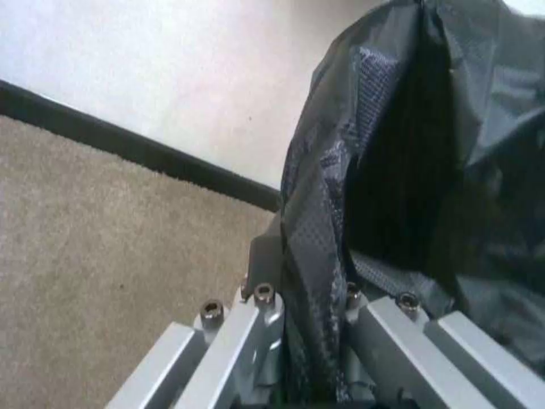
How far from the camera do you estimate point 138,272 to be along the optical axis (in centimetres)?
47.1

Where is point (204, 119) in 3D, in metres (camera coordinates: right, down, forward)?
(-0.125, -0.123, 0.516)

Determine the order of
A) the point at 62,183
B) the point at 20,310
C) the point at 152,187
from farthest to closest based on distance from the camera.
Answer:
the point at 152,187 > the point at 62,183 > the point at 20,310

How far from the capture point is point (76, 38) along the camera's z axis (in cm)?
41.4

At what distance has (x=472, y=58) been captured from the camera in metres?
0.133

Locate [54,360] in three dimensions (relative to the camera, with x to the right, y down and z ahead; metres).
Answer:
(-0.295, 0.156, 0.372)

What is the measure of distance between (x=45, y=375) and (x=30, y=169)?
0.255 meters

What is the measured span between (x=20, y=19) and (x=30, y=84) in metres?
0.085

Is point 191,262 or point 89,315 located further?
point 191,262

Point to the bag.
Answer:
[397, 169]

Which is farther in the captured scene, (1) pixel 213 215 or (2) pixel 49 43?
(1) pixel 213 215

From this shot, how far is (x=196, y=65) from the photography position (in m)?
0.451

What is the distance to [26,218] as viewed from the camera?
425mm

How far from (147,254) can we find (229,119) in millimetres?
237

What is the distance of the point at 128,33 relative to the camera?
414mm

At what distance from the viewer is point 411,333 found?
78 mm

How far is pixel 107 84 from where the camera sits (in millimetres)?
460

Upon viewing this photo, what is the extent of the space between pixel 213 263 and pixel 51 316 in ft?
0.837
